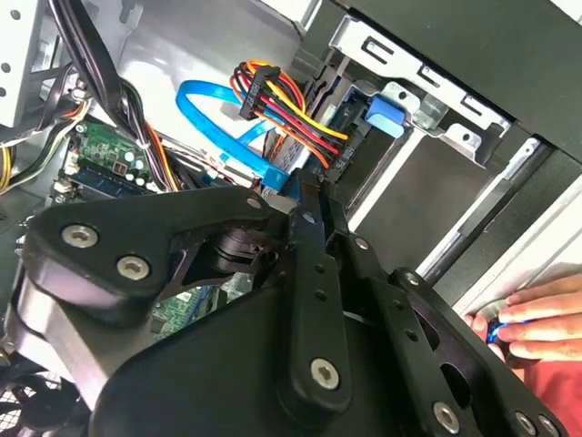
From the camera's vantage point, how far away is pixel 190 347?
64mm

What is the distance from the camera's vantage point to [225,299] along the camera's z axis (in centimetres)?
33.7

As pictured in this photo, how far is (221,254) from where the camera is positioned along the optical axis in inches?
4.26

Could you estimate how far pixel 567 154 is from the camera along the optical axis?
0.149m

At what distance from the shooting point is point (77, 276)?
0.063 metres

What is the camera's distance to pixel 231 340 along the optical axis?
0.227 feet

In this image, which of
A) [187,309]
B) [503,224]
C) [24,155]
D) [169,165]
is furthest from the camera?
[187,309]

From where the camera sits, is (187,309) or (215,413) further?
(187,309)

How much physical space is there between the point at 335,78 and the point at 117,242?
15.9 cm

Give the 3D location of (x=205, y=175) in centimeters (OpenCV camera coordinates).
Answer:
(-6.2, -3.1, 26.9)

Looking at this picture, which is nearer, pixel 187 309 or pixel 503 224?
pixel 503 224

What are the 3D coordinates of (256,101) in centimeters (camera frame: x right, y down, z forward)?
(-1.4, -5.1, 16.1)

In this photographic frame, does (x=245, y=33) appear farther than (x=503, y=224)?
Yes

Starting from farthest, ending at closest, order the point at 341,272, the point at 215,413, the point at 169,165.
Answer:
the point at 169,165
the point at 341,272
the point at 215,413

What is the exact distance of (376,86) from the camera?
153 mm

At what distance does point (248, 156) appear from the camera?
164 millimetres

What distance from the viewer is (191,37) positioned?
278 mm

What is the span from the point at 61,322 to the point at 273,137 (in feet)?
0.709

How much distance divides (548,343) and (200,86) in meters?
0.404

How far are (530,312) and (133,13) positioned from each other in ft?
1.428

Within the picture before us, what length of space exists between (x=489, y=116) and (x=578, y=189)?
29.0 cm

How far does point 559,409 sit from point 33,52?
0.798 meters

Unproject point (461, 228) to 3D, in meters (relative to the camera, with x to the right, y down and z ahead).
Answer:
(0.082, 0.006, 0.171)
